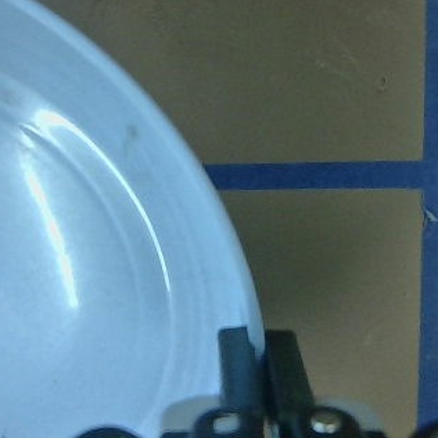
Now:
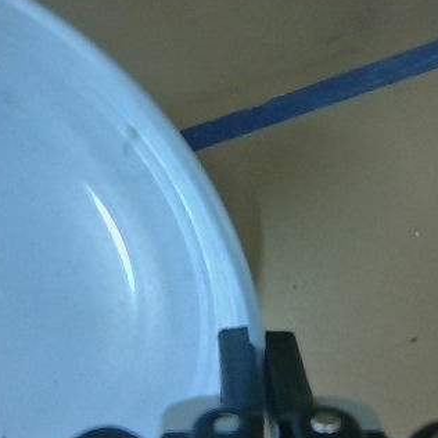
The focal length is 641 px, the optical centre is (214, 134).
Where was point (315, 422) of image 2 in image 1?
on the gripper
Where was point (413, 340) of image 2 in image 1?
out of view
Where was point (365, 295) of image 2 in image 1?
out of view
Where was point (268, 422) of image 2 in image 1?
moved
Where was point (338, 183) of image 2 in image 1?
out of view
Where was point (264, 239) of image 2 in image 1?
out of view
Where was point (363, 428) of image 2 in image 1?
on the gripper
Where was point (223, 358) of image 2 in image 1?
on the gripper
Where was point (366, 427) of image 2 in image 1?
on the gripper
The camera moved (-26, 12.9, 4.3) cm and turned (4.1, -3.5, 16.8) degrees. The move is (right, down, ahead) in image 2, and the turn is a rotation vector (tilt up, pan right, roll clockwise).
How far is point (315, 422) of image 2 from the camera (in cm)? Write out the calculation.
Match in image 1: it moves with the camera, so can't triangulate
Depth by eye ≈ 11.8 cm
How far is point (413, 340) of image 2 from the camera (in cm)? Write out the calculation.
Match in image 1: out of view, so can't triangulate
Depth by eye ≈ 26.1 cm
